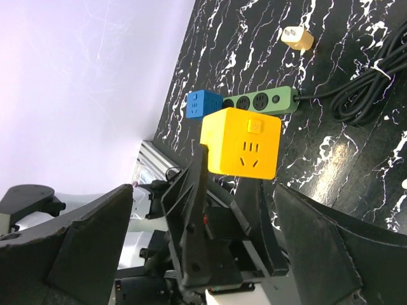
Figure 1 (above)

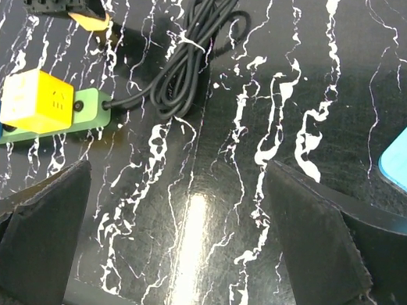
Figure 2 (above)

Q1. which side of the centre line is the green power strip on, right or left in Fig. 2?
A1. left

